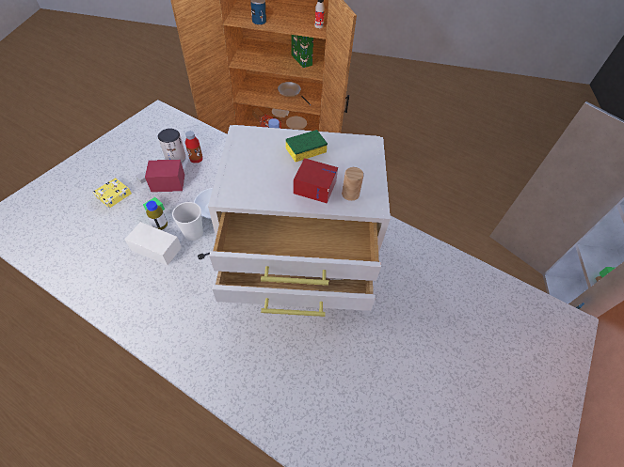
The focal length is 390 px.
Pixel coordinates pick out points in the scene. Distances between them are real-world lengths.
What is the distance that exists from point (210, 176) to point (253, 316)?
0.574 m

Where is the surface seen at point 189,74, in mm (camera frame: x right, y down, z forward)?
(-625, -815, 2020)

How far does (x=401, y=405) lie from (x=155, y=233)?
2.782 ft

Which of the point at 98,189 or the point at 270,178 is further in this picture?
the point at 98,189

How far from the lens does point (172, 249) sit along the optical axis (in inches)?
46.99

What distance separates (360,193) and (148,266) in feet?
2.265

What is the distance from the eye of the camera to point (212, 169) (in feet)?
4.735

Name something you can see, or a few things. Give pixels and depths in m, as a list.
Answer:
- box [112,193]: 1.320 m
- bottle [193,147]: 1.399 m
- sponge [306,146]: 0.981 m

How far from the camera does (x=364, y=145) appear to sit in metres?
1.042

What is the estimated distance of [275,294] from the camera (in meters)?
0.893

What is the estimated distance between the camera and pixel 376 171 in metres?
0.986

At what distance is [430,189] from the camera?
93.96 inches

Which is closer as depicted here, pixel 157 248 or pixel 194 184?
pixel 157 248

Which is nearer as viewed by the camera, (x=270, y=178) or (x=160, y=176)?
(x=270, y=178)

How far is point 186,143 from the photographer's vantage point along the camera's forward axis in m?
1.391

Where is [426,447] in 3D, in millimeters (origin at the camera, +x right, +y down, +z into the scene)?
(277, 517, 939)

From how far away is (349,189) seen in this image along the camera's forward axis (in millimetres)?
892

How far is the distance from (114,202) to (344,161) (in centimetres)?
80.6
